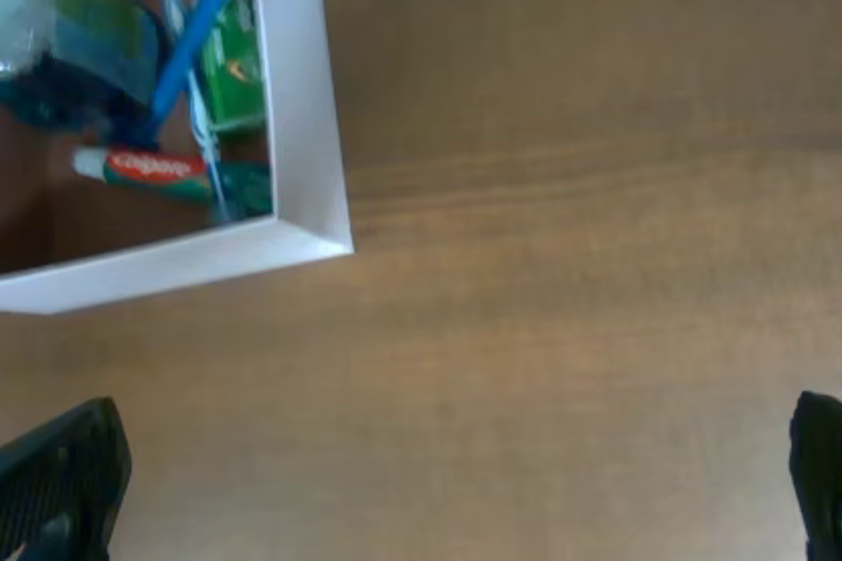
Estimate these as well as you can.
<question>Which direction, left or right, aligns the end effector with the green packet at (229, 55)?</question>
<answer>left</answer>
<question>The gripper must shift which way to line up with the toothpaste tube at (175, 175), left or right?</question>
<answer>left</answer>
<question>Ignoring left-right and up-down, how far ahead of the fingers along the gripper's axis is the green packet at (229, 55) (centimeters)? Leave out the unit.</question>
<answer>29.0</answer>
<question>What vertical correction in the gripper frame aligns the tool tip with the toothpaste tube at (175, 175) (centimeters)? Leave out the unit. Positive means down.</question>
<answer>7.0</answer>
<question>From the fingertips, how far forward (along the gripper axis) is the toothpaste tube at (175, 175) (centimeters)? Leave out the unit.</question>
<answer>26.3</answer>
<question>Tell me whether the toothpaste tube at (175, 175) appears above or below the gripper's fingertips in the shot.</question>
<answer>above</answer>
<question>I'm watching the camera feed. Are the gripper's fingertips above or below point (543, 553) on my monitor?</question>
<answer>above</answer>
